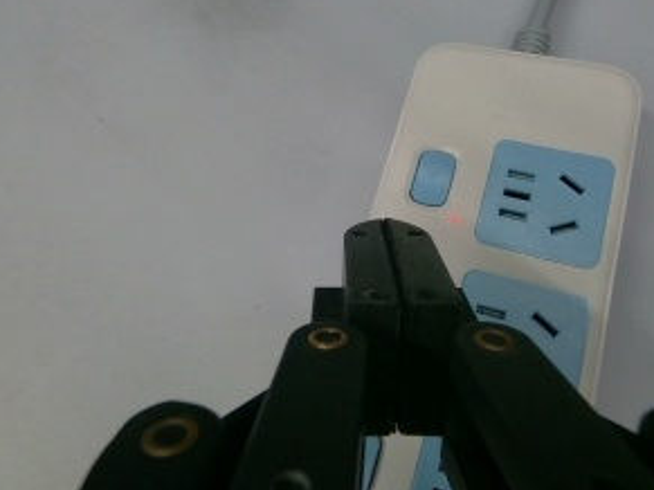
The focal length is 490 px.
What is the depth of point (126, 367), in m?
0.18
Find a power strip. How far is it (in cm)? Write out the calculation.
Position in the image: (506, 176)
Opposite edges: (375, 198), (619, 236)
Apparent size = √((619 - 375)² + (236 - 198)²) = 247 px
Real size ≈ 6.9 cm
Depth = focal length × real size / apparent size = 490 × 6.9 / 247 = 13.7 cm
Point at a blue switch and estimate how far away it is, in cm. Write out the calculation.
Position in the image: (432, 178)
Opposite edges: (425, 205), (441, 151)
Apparent size = √((441 - 425)² + (205 - 151)²) = 56 px
Real size ≈ 1.8 cm
Depth = focal length × real size / apparent size = 490 × 1.8 / 56 = 15.8 cm
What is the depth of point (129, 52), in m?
0.22
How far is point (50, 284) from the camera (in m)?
0.19
